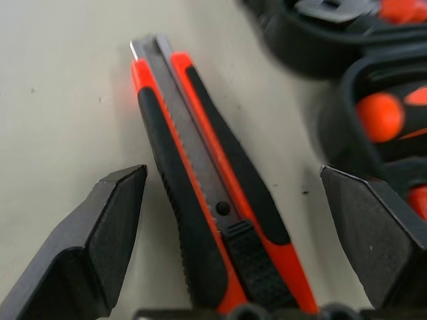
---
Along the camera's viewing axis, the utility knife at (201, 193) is 8.9 cm out.
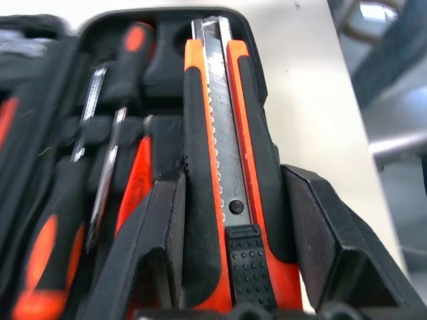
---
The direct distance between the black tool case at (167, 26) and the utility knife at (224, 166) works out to 16.3 cm.
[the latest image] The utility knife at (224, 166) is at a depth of 9.5 cm.
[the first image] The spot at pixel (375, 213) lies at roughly 7.0 cm from the camera.
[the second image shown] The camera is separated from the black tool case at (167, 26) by 20.8 cm.
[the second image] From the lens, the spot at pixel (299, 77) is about 19.9 cm away.
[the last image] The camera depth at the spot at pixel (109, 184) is 15.2 cm.
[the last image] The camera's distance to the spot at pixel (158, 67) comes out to 18.9 cm.
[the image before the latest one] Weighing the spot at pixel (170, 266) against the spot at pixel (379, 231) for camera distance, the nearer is the spot at pixel (379, 231).
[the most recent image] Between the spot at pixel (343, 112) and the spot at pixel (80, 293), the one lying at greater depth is the spot at pixel (343, 112).
